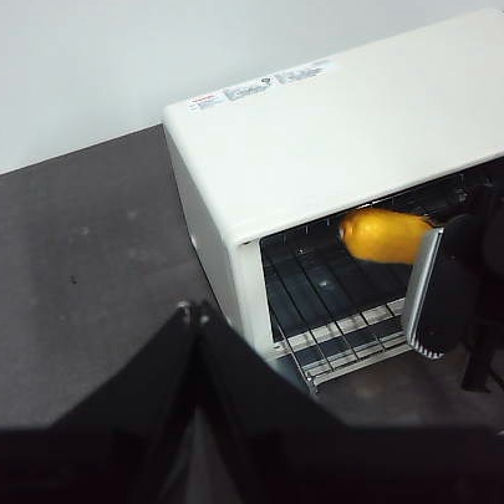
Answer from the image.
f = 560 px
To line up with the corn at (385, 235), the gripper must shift right.
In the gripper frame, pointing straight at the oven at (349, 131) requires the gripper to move down.
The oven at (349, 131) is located 36.4 cm from the end effector's fingertips.
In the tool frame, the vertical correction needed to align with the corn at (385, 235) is 8.4 cm down.
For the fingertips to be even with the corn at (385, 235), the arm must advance 25.1 cm.
